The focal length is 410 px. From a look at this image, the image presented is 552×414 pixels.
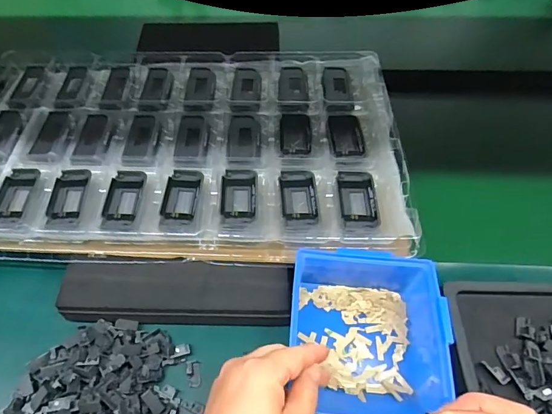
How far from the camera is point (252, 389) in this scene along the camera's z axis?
0.240 m

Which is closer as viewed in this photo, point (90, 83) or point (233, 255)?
point (233, 255)

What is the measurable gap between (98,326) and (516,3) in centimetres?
88.9

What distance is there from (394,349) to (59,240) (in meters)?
0.335

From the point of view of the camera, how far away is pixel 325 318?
1.316 ft

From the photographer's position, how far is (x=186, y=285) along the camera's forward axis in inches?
15.11

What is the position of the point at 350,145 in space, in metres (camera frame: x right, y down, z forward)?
(0.084, -0.070, 0.481)

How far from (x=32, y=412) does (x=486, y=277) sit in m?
0.450

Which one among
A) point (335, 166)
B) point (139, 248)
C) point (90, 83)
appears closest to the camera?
point (139, 248)

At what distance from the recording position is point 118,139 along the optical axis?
0.461m

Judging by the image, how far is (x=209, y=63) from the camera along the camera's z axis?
0.549 metres

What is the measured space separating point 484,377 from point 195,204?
0.303 metres

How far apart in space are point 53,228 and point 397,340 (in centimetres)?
34.7

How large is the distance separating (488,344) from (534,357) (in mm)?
34

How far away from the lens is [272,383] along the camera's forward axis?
0.245 metres

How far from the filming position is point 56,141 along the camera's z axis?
0.455m

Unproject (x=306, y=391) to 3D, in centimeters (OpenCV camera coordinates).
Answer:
(2.0, 12.2, 27.1)

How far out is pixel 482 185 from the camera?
0.616 metres

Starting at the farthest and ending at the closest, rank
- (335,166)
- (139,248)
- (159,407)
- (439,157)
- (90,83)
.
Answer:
(439,157)
(90,83)
(335,166)
(139,248)
(159,407)

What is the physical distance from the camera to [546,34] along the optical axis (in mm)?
797

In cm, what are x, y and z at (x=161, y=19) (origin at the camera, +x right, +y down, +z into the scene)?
(-24.6, -40.2, 86.4)

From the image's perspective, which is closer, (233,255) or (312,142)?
(233,255)

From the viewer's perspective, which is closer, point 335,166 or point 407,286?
point 407,286
